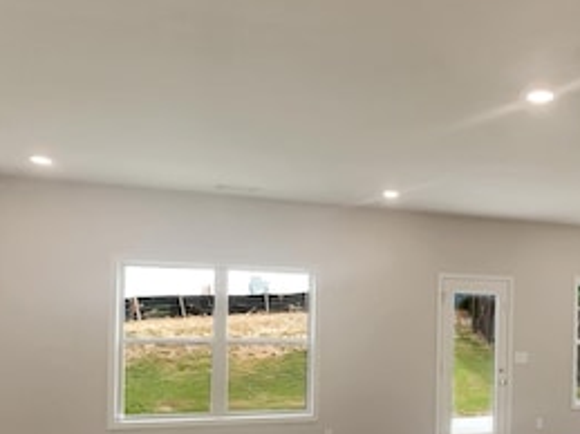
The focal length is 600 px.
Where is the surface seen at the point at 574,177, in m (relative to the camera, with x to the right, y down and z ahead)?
(2.18, -0.31, 4.36)

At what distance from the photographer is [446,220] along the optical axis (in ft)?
20.8

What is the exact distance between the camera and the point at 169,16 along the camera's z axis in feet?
8.26

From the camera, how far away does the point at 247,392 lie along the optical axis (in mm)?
5857

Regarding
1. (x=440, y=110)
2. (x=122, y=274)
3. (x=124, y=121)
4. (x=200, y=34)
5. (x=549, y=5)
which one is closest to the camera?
(x=549, y=5)

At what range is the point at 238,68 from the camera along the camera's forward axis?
2.94 meters

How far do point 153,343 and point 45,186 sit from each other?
1576 millimetres

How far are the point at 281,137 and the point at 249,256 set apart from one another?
2238 mm

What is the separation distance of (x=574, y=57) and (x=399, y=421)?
445 cm

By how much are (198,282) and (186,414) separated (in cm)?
124

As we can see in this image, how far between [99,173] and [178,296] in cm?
130

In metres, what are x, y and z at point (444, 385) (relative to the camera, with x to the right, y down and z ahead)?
(1.64, 1.80, 6.01)

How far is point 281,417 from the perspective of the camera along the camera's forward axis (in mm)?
5748

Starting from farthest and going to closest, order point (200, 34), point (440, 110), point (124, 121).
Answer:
point (124, 121), point (440, 110), point (200, 34)

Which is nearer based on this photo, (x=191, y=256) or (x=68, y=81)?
(x=68, y=81)

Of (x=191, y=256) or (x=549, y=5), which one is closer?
(x=549, y=5)

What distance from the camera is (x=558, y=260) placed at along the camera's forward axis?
6409mm

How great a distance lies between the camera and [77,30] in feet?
8.96

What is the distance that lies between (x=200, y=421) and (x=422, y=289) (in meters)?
2.52

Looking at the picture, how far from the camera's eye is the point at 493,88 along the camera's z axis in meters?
2.84

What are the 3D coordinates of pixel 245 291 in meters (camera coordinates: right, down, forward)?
(-0.37, 0.76, 6.00)

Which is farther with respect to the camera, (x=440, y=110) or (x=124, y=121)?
(x=124, y=121)

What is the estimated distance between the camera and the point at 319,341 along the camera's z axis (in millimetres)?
5912
